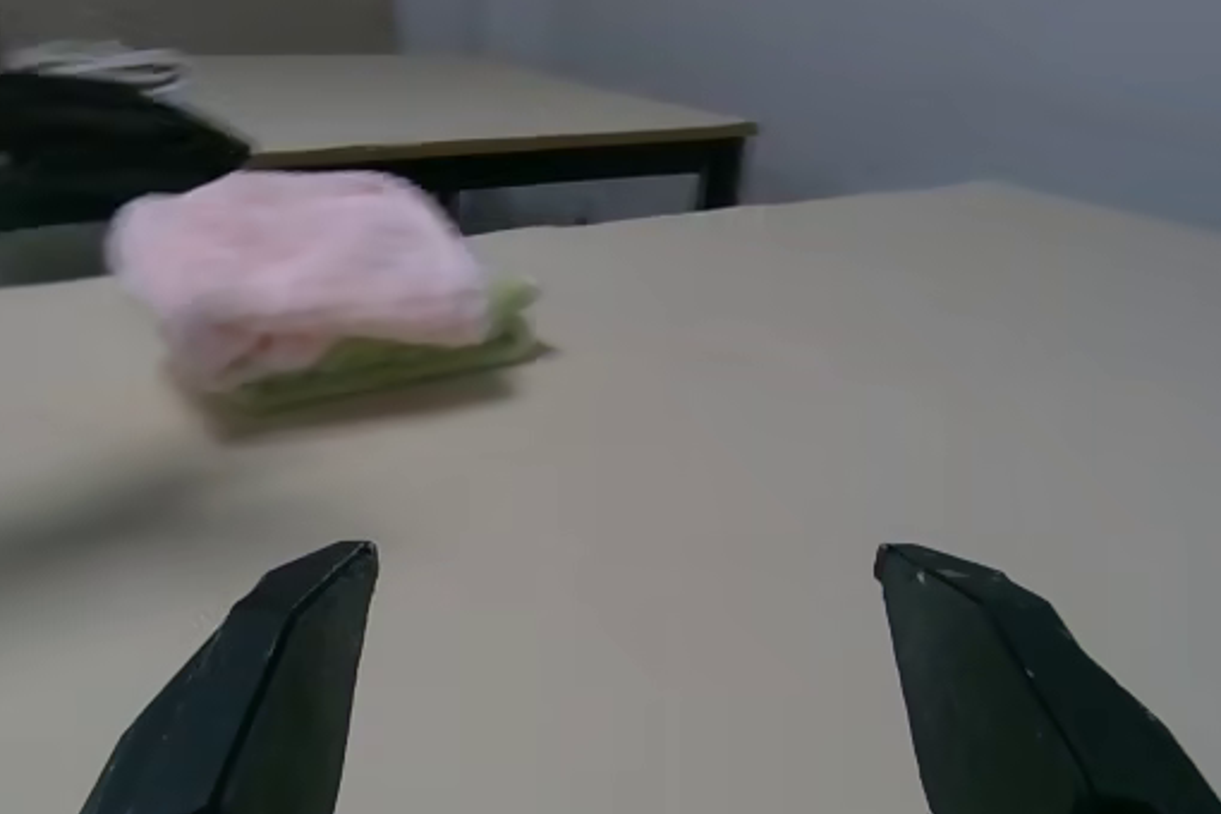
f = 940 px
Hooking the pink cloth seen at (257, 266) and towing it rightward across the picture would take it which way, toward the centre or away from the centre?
toward the centre

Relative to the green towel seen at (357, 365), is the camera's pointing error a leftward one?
no

